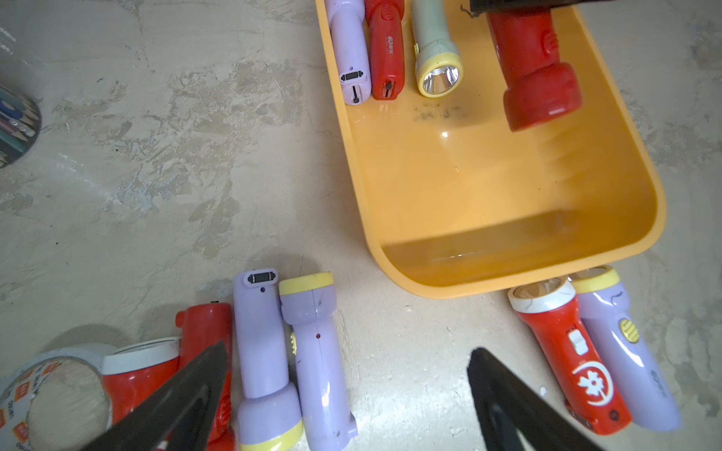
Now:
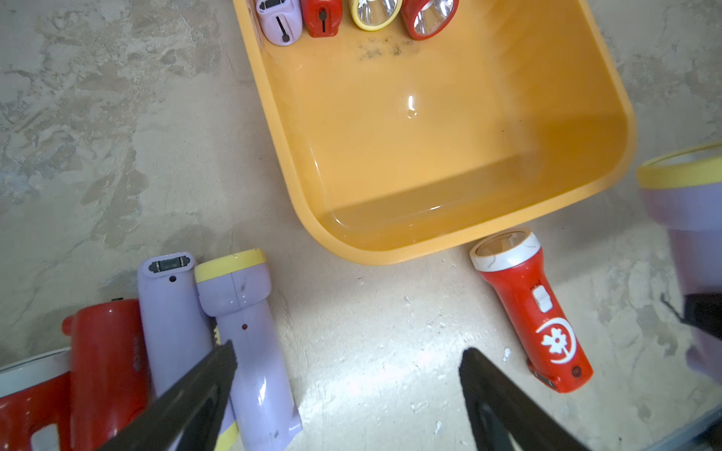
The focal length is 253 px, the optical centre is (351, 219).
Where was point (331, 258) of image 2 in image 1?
[383, 284]
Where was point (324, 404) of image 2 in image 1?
[372, 417]
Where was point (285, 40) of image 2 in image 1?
[355, 101]
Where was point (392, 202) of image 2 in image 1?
[438, 241]
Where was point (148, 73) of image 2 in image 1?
[246, 122]
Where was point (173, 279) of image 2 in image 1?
[263, 289]
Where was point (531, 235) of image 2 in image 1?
[567, 282]
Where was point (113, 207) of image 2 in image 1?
[211, 226]
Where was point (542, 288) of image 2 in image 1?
[577, 332]
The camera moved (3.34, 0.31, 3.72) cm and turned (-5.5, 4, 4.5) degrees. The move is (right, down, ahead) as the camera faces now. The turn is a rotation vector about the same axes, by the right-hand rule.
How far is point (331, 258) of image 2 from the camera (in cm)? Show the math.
Match in image 1: (383, 284)
Lens distortion: small
Without the rotation = (383, 284) rotated by (5.5, -4, -4.5) degrees = (369, 256)
Disparity in x = 369 - 331 = 38 px
Pixels from centre = 369 - 351 = 18 px
Depth = (focal length · move right - pixels from centre · move ahead) / disparity = (253 · 3.34 - 18 · 3.72) / 38 = (845.02 - 66.96) / 38 = 778.06 / 38 = 20.5 cm
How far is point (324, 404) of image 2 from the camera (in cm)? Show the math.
Match in image 1: (372, 417)
Lens distortion: small, but non-square pixels can throw off triangulation
Depth ≈ 18.8 cm
